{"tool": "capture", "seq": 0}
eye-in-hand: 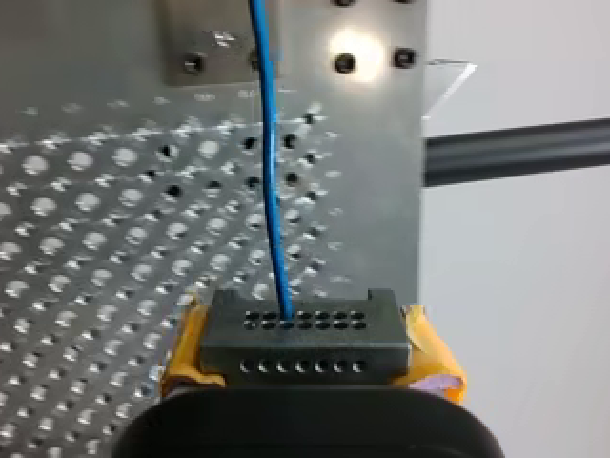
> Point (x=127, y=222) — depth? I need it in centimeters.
28.4 cm
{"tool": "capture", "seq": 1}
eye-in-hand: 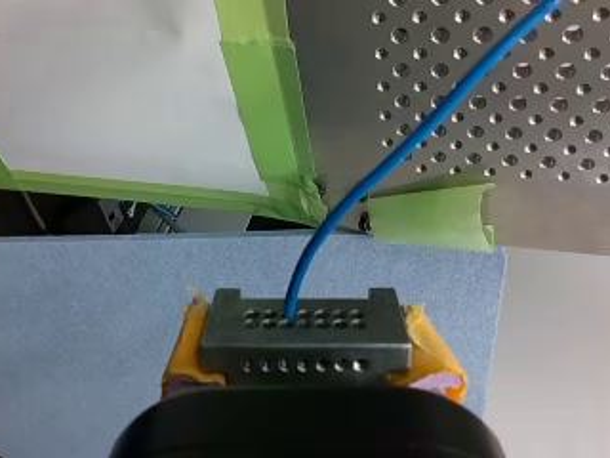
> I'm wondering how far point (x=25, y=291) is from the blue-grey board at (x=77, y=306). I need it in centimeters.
4.5 cm
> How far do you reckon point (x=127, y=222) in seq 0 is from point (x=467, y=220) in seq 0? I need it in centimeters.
21.0 cm
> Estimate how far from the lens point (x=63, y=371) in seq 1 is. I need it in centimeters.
58.0 cm
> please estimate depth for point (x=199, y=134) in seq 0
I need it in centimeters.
27.8 cm
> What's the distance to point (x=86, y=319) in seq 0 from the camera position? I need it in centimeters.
29.4 cm
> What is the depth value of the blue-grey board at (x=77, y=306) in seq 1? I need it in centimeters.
50.5 cm
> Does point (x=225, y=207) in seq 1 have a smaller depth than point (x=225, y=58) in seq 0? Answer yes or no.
no
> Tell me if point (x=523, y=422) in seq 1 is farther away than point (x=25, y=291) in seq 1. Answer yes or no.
yes
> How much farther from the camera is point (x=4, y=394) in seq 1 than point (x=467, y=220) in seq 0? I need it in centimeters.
26.2 cm
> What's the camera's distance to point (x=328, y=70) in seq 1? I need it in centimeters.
32.4 cm
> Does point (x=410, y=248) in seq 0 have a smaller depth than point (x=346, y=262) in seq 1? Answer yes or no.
yes
